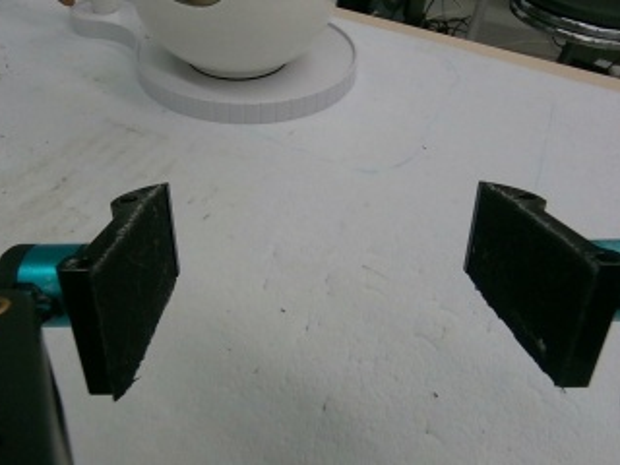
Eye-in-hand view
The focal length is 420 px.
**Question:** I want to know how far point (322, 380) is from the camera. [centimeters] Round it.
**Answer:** 16 cm

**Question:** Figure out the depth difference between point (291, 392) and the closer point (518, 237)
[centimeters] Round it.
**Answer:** 6 cm

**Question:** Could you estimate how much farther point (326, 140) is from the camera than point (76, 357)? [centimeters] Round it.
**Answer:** 11 cm

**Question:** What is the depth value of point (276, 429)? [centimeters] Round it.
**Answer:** 15 cm

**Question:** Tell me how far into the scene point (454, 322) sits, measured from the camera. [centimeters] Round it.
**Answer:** 18 cm

